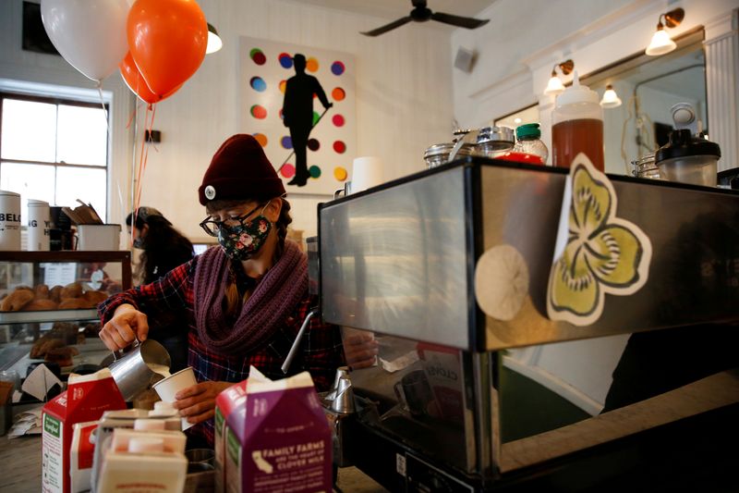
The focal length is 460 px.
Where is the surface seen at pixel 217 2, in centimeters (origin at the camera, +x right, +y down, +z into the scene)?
(-125, -200, 373)

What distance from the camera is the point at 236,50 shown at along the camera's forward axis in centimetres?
377

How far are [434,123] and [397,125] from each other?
0.43 meters

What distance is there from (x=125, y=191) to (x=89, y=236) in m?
1.56

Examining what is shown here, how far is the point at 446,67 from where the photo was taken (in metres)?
4.62

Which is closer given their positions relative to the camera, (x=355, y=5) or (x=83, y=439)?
(x=83, y=439)

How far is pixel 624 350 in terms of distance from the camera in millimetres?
762

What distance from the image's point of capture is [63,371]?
6.28 feet

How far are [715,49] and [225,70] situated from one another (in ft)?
10.9

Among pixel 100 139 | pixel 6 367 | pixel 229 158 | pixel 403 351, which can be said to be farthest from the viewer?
pixel 100 139

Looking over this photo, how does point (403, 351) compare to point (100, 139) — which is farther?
point (100, 139)

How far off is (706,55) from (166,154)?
3592 mm

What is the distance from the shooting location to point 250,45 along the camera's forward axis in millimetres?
3775

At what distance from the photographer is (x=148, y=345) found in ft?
2.85

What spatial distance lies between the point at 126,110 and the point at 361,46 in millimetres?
2108

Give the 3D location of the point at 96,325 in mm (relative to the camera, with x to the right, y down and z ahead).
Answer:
(-1240, 357, 2068)

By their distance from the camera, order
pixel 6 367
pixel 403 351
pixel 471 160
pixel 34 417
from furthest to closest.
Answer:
pixel 6 367 → pixel 34 417 → pixel 403 351 → pixel 471 160

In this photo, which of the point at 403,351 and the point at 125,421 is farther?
the point at 403,351

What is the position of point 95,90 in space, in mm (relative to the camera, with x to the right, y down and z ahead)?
(-2074, -1182, 3447)

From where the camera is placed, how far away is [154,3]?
1.78 m

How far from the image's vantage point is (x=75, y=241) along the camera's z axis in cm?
216

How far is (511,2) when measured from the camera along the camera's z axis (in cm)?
387

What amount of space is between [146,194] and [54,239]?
1539 millimetres
